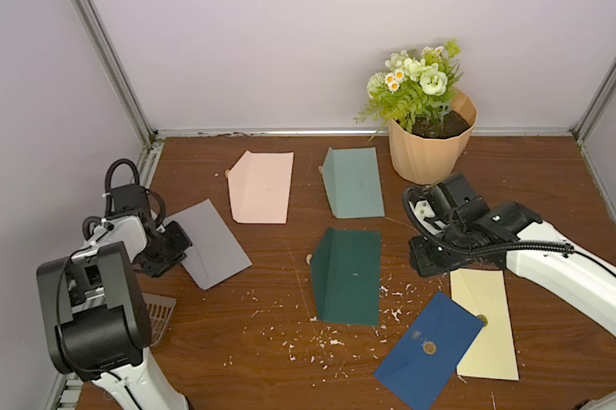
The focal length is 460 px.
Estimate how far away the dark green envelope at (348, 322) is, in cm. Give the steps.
Physical size ≈ 12.7 cm
Edge pixels: (317, 318), (380, 325)
Size in pixels = √((380 - 317)² + (325 - 318)²) = 63 px
Depth = focal length × physical size / size in pixels = 460 × 12.7 / 63 = 92.7 cm
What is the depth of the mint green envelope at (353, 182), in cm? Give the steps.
Physical size ≈ 13.8 cm
Edge pixels: (325, 182), (381, 182)
Size in pixels = 381 - 325 = 56 px
Depth = focal length × physical size / size in pixels = 460 × 13.8 / 56 = 113.4 cm
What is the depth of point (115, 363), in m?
0.53
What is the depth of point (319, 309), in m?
0.92
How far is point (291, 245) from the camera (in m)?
1.02
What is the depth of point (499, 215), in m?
0.60
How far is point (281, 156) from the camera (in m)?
1.20
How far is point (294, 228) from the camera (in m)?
1.05
